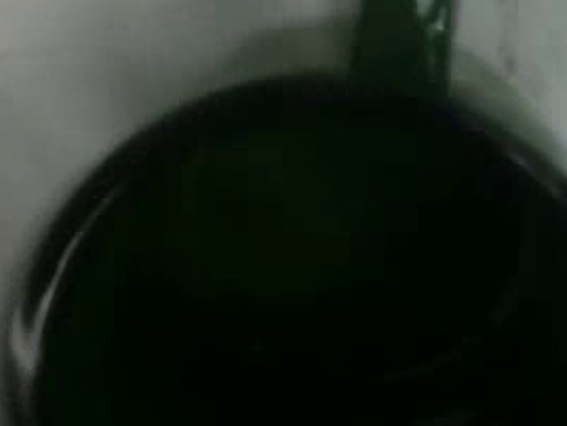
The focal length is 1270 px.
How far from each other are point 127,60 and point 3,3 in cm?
2.6

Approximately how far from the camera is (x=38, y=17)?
253mm

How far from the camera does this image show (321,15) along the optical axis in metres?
0.247

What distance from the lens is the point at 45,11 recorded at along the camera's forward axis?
252 mm

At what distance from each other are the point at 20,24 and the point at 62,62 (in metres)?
0.011

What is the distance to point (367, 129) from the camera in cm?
22.8

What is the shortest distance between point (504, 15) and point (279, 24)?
0.144 ft

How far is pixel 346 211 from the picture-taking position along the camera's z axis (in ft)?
0.770

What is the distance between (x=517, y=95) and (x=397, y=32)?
0.119 ft

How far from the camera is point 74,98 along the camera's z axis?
258 millimetres

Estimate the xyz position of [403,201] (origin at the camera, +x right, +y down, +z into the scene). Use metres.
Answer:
(0.022, -0.002, 0.232)

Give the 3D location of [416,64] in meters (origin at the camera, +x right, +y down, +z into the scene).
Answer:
(0.023, -0.026, 0.221)

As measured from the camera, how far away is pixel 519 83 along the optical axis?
0.247 m

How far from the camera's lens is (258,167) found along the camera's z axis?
0.233 metres

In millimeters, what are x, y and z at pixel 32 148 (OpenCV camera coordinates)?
(-50, -13, 263)

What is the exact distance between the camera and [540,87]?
0.247m
